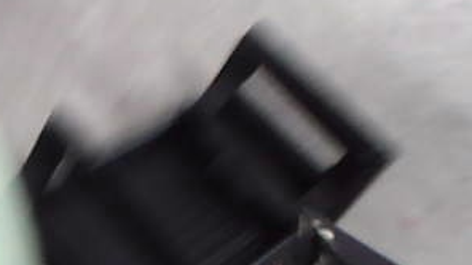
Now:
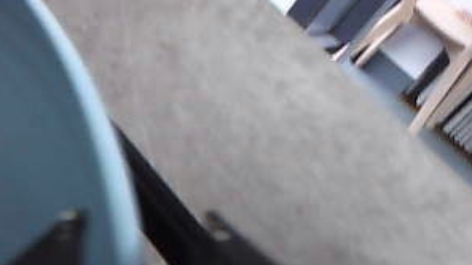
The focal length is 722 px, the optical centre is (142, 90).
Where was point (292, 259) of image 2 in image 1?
[419, 127]
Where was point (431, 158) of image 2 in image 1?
out of view
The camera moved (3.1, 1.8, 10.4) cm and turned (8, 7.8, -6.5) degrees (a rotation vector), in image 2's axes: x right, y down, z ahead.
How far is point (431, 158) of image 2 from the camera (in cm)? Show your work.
In image 1: out of view, so can't triangulate
Estimated depth ≈ 74.7 cm
